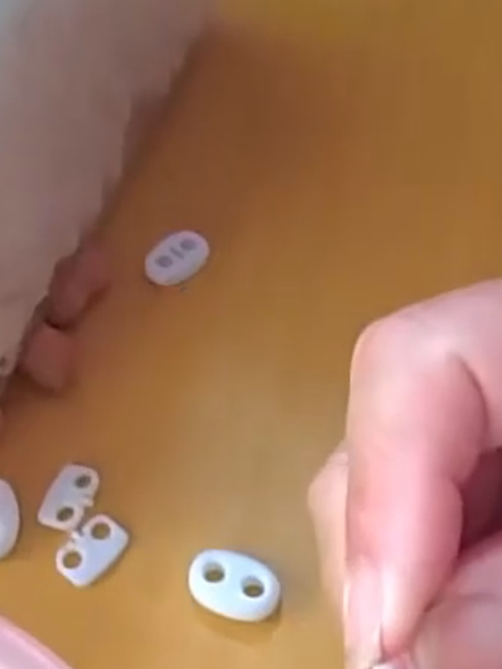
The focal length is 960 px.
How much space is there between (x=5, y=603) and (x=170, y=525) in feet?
0.150

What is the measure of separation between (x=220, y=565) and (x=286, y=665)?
2.8 cm

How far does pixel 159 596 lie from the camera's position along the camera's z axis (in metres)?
0.241

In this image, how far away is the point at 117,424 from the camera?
10.75 inches

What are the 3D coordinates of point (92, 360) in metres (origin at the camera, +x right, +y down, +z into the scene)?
(-0.047, 0.008, 0.282)

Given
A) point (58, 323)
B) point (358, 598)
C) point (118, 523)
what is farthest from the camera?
point (58, 323)

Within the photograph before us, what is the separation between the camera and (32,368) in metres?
0.271

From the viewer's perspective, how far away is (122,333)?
29.3cm

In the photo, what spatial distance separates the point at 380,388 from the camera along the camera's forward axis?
0.134 metres

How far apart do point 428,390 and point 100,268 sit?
0.179 metres

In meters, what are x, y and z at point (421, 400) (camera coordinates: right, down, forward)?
(0.023, 0.009, 0.131)

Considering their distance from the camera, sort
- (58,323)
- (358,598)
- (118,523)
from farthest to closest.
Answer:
(58,323) > (118,523) > (358,598)

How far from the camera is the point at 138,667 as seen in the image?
23.0cm

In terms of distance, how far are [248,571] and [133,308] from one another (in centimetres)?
9.6

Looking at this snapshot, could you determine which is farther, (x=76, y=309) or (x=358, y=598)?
(x=76, y=309)

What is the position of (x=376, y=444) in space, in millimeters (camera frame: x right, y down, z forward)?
(17, 15, 132)

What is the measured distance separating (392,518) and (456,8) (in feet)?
1.099

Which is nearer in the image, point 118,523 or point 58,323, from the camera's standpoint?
point 118,523

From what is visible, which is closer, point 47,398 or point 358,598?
point 358,598

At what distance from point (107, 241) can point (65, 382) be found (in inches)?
1.96

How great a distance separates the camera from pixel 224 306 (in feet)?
1.081

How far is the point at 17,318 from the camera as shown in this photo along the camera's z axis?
0.255 metres

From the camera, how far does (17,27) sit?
20.2cm
